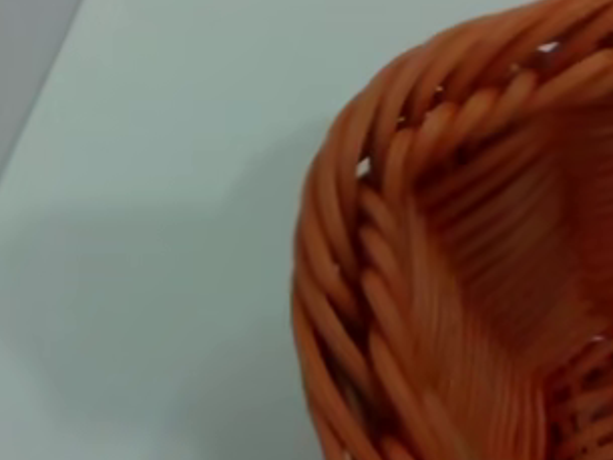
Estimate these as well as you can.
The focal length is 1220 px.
* **point (195, 418) depth (from camera):** 28.3cm
* **point (59, 191) depth (from camera):** 30.4cm
* **point (169, 89) depth (from camera):** 30.5cm
* **point (57, 408) depth (from camera):** 29.0cm
